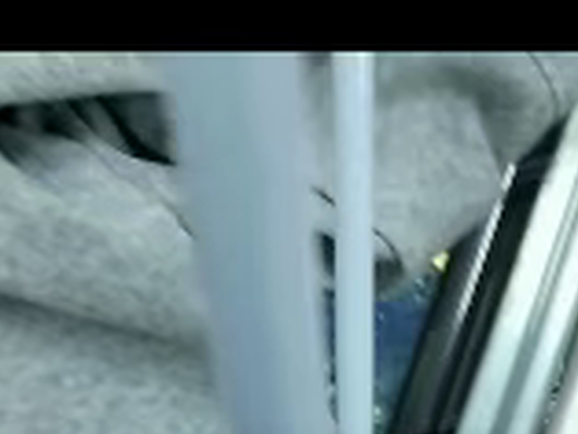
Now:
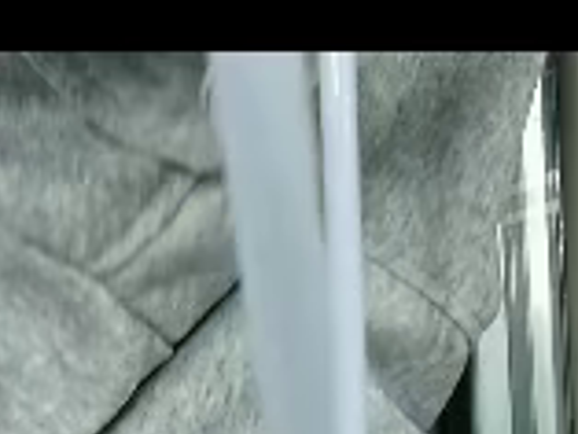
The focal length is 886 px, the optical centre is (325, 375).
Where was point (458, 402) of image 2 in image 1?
[547, 149]
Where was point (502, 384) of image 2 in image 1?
out of view
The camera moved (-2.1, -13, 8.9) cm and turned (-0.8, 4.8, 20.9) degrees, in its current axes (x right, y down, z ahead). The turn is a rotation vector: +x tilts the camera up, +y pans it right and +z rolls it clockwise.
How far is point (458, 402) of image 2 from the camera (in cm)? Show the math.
Same point in image 1: (547, 149)
Lens distortion: small
Without the rotation = (547, 149) rotated by (0.8, -4.8, -20.9) degrees = (376, 89)
Shift in y = 89 - 402 = -313 px
Pixels from centre = 89 - 375 = -286 px
Depth = (focal length * move down - pixels from centre * move ahead) / shift = (886 * (-13) - (-286) * 8.9) / (-313) = (-11518 - (-2545.4)) / (-313) = -8972.6 / (-313) = 28.7 cm
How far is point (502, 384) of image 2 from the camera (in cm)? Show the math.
Same point in image 1: out of view, so can't triangulate
Depth by eye: about 28.7 cm
